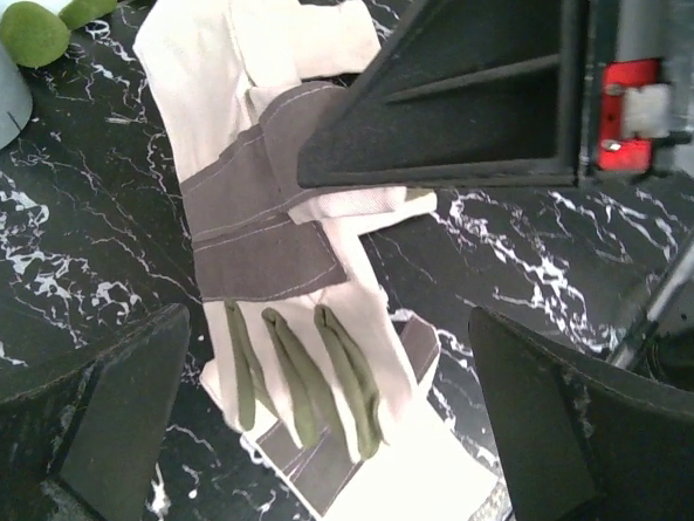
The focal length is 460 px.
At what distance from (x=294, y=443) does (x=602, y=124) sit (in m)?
0.352

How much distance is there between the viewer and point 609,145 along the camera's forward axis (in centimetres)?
8.9

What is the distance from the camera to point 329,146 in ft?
0.456

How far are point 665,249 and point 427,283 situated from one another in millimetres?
281

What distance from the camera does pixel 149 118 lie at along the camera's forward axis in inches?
19.86

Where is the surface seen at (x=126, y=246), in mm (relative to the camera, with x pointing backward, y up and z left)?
(-436, 14, 213)

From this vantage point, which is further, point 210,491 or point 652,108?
point 210,491

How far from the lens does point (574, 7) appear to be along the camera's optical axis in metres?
0.093

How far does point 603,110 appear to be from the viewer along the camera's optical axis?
0.294 ft

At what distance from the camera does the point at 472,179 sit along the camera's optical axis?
4.53 inches

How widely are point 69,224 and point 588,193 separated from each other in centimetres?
56.2

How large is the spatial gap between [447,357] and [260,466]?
0.191 meters

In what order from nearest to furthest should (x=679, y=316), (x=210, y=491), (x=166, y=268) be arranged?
(x=210, y=491) < (x=166, y=268) < (x=679, y=316)

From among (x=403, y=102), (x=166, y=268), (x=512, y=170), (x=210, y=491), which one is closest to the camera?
(x=512, y=170)

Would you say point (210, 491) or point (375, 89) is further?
point (210, 491)

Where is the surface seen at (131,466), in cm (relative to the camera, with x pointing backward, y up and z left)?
(-10.7, -4.9, 5.1)

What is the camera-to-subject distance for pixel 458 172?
0.117 meters

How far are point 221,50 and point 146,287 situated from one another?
0.291 metres

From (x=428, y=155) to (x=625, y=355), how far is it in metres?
0.432

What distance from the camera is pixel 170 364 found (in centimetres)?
13.1

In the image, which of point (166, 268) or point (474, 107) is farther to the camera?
point (166, 268)

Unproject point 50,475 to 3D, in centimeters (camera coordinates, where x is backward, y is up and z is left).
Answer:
(-7.6, -3.7, 5.1)

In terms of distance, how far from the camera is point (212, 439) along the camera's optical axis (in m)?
0.373
